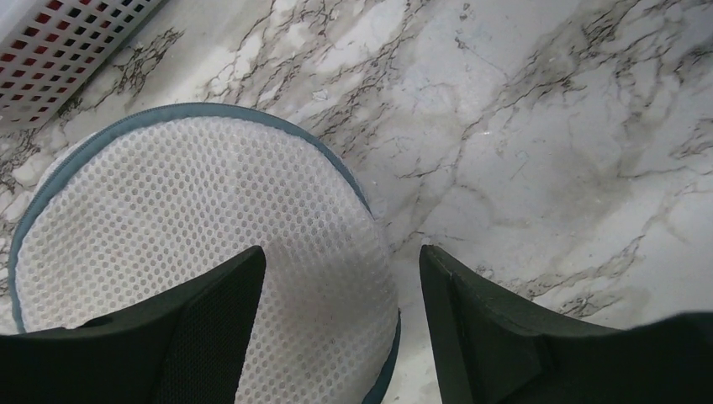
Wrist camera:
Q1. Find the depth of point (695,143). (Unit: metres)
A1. Maybe 0.219 metres.

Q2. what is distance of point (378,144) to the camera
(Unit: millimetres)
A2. It's roughly 248 millimetres from the lens.

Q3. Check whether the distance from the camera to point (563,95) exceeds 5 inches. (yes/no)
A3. Yes

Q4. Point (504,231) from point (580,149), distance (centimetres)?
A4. Estimated: 6.9 centimetres.

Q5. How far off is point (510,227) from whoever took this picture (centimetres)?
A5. Looks like 23.7 centimetres.

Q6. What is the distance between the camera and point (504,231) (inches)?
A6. Around 9.4 inches.

